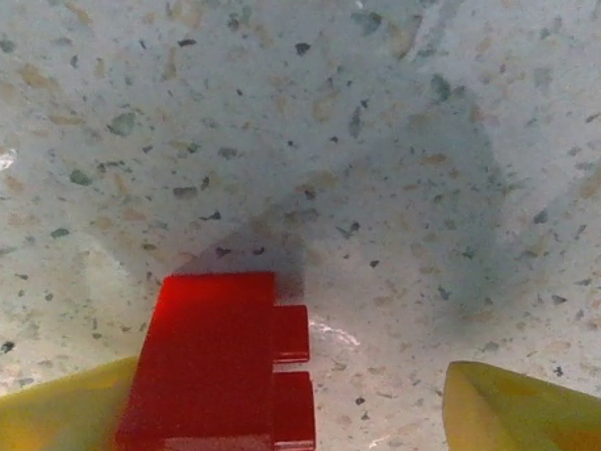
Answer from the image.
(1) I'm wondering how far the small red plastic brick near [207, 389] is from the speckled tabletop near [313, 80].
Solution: approx. 45 mm
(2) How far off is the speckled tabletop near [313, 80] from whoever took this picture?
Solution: approx. 72 mm
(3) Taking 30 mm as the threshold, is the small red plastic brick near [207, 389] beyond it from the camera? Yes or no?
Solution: yes
